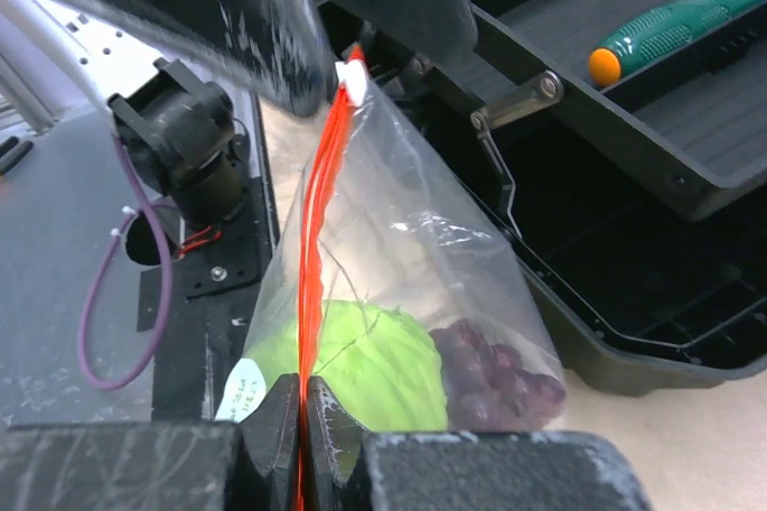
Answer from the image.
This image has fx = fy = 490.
[request] Before grasping the green-handled screwdriver, does the gripper need to go left? (yes/no)
[reply] no
[request] if the hand moves 300 millimetres straight ahead, does it still fall short of the green-handled screwdriver
(yes/no)
[reply] no
